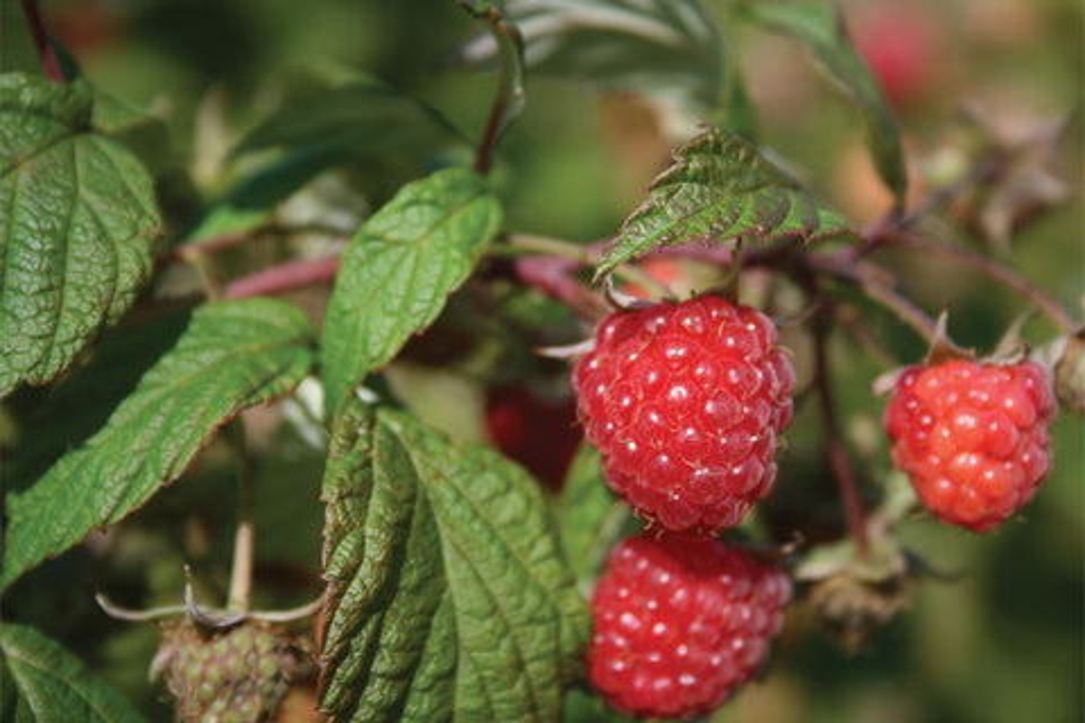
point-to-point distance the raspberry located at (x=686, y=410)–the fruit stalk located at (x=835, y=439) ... 0.036 m
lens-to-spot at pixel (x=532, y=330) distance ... 0.187 m
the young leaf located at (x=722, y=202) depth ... 0.137 m
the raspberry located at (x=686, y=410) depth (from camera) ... 0.143 m
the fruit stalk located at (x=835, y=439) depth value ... 0.174 m
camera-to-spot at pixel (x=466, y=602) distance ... 0.151 m
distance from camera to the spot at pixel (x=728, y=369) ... 0.143 m
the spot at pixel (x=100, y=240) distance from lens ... 0.148 m
